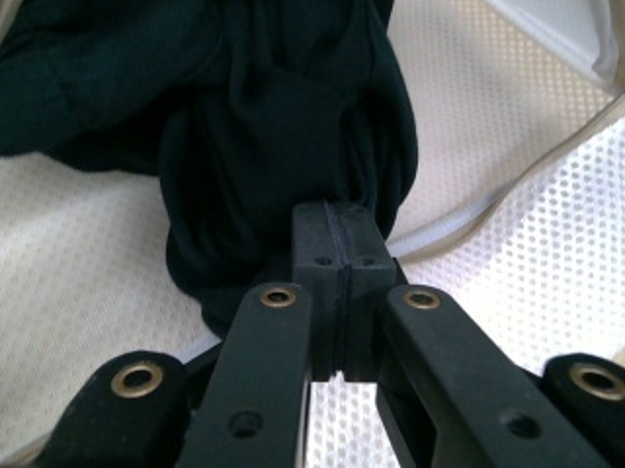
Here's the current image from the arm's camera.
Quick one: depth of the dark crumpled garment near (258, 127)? 10.3 cm
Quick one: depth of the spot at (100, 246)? 15.3 cm
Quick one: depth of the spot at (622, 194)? 17.3 cm
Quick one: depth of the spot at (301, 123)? 10.5 cm
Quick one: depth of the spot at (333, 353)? 8.7 cm
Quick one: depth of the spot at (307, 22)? 10.2 cm
